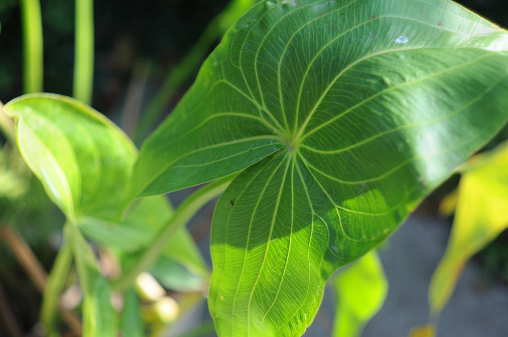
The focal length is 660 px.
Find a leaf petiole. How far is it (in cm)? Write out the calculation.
Location: (173, 228)
Opposite edges: (116, 288), (235, 173)
Apparent span = √((235 − 116)² + (288 − 173)²) = 165 px
True span ≈ 9.4 cm
Depth = focal length × true span / apparent span = 660 × 9.4 / 165 = 37.6 cm
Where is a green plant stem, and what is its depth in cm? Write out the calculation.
Location: (177, 79)
Opposite edges: (134, 141), (218, 20)
Apparent span = √((218 − 134)² + (141 − 20)²) = 147 px
True span ≈ 15.2 cm
Depth = focal length × true span / apparent span = 660 × 15.2 / 147 = 68.2 cm
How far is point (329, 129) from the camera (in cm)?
29.7
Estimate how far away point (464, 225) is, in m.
0.450
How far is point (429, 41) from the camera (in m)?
0.288
